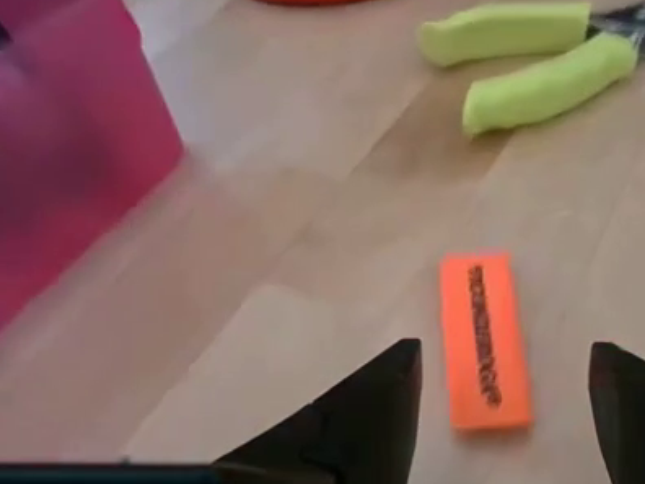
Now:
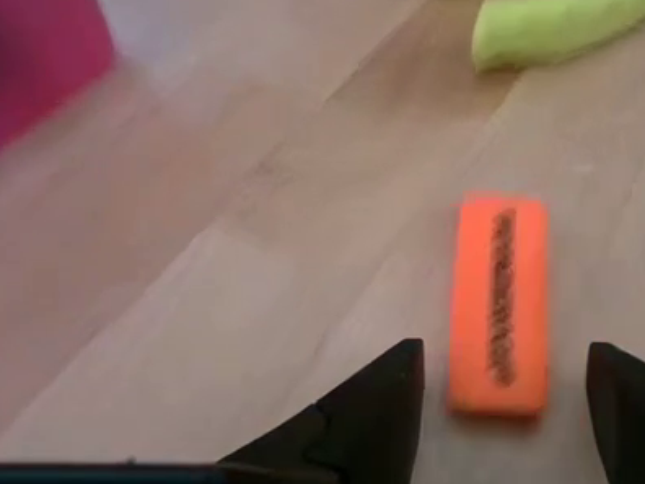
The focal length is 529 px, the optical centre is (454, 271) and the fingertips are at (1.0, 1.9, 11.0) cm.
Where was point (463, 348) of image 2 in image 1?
[457, 376]
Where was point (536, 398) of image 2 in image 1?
[520, 415]
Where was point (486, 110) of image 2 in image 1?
[480, 170]
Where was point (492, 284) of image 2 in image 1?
[476, 323]
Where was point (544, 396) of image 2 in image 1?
[531, 414]
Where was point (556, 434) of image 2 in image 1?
[542, 445]
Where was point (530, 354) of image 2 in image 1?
[513, 379]
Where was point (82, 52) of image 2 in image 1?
[158, 153]
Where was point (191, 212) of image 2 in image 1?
[247, 275]
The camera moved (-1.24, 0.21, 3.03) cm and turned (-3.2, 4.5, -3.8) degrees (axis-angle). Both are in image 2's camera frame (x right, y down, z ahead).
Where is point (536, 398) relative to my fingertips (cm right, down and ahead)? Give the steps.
In image 1: (520, 415)
Lens distortion: small
Without the rotation = (520, 415) rotated by (3.2, -4.5, 3.8) degrees = (469, 386)
Disparity in x = 469 − 536 = -67 px
Pixels from centre = 469 − 454 = 15 px
Depth = (focal length × move right − pixels from centre × move ahead) ÷ disparity = (529 × (-1.24) − 15 × 3.03) ÷ (-67) = (-655.96 − 45.45) ÷ (-67) = -701.41 ÷ (-67) = 10.5 cm
Right of the camera = (x − centre x) × depth ÷ focal length = (536 − 454) × 10.5 ÷ 529 = 1.6 cm
Down from the camera = (y − centre y) × depth ÷ focal length = (398 − 271) × 10.5 ÷ 529 = 2.5 cm
From the fingertips = (right, down, depth) − fingertips = (1.6, 2.5, 10.5) − (1.0, 1.9, 11.0) = (0.6, 0.6, -0.5) cm
Would the fingertips close on that exact spot? yes
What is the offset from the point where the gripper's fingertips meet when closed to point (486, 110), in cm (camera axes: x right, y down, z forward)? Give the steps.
In image 1: (480, 170)
Lens distortion: small
Without the rotation = (480, 170) rotated by (3.2, -4.5, 3.8) degrees = (446, 140)
Disparity in x = 446 − 486 = -40 px
Pixels from centre = 446 − 454 = -8 px
Depth = (focal length × move right − pixels from centre × move ahead) ÷ disparity = (529 × (-1.24) − (-8) × 3.03) ÷ (-40) = (-655.96 − (-24.24)) ÷ (-40) = -631.72 ÷ (-40) = 15.8 cm
Right of the camera = (x − centre x) × depth ÷ focal length = (486 − 454) × 15.8 ÷ 529 = 1.0 cm
Down from the camera = (y − centre y) × depth ÷ focal length = (110 − 271) × 15.8 ÷ 529 = -4.8 cm
From the fingertips = (right, down, depth) − fingertips = (1.0, -4.8, 15.8) − (1.0, 1.9, 11.0) = (0.0, -6.7, 4.8) cm
Would the fingertips close on that exact spot? no
